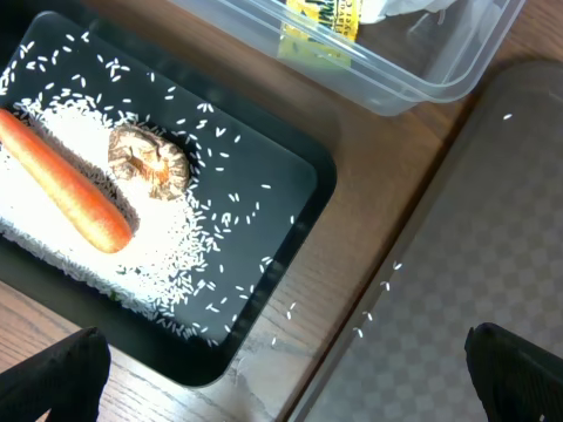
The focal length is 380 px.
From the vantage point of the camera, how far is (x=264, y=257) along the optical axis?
29.1 centimetres

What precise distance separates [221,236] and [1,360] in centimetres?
20.4

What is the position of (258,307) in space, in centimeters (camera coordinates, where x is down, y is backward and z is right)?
(7.4, -29.2, -1.7)

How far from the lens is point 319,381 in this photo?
29.4 cm

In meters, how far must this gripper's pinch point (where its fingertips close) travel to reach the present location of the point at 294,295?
0.202

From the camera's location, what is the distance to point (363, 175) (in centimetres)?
29.1

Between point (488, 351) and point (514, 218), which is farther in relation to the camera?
point (514, 218)

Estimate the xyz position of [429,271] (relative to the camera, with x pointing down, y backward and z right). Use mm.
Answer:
(46, -289, 114)

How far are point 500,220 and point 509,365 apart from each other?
242mm

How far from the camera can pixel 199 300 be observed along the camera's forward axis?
29.3 cm

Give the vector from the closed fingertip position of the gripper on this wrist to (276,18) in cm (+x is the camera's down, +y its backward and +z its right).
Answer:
(-13.4, -10.2, -0.4)

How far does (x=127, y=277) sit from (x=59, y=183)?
8.3 centimetres

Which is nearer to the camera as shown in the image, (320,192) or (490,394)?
(490,394)

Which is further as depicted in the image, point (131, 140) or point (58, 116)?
point (58, 116)

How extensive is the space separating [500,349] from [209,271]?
0.234 meters

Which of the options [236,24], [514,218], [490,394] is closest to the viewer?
[490,394]

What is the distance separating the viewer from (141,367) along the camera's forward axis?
300mm

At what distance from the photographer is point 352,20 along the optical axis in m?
0.261

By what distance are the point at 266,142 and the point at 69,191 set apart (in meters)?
0.143

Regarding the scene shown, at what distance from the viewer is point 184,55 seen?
0.954 feet

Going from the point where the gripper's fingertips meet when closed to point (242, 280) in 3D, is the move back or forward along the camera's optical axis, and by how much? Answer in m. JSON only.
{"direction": "forward", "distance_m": 0.197}

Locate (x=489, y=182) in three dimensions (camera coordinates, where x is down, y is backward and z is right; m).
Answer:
(-0.022, -0.287, 0.159)

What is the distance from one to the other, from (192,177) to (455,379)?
0.836 ft

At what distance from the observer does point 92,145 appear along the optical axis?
291 millimetres

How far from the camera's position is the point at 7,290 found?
303 millimetres

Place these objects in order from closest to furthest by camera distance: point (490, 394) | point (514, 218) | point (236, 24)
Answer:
point (490, 394) < point (236, 24) < point (514, 218)

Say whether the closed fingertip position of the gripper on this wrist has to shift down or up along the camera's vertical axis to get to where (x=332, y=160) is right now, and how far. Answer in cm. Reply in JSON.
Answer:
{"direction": "up", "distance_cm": 7.2}
